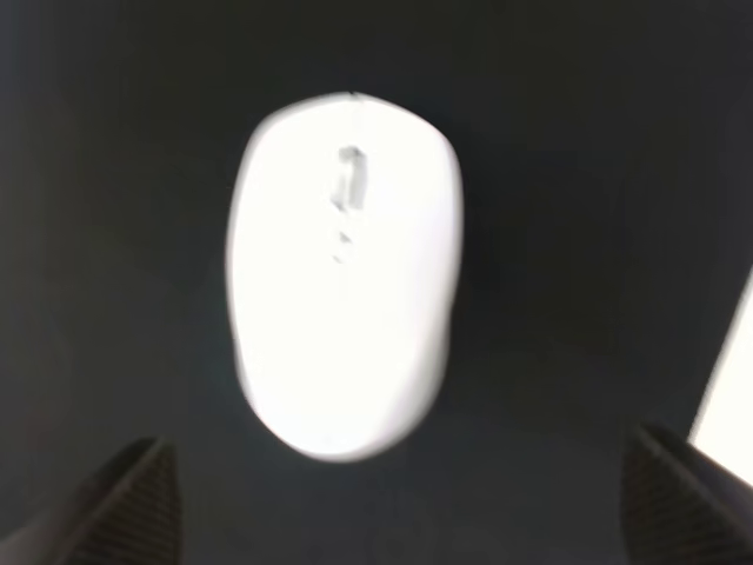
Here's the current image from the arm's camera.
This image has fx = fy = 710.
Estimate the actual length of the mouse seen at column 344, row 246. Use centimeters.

10.9 cm

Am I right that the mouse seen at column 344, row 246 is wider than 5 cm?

Yes

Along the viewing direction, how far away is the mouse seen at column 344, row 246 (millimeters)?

204 mm

